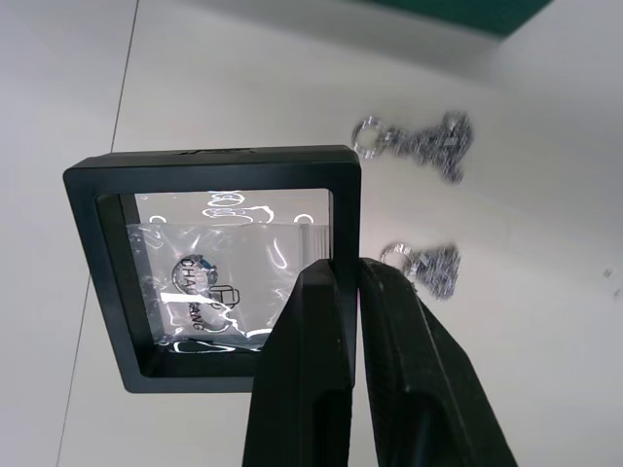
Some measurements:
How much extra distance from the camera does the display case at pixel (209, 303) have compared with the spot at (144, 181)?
Roughly 0.025 m.

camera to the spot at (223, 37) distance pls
Roughly 0.213 m.

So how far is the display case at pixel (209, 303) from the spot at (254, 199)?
Roughly 0.038 m.

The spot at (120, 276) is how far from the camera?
Roughly 0.109 m.

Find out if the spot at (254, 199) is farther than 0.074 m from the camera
Yes.

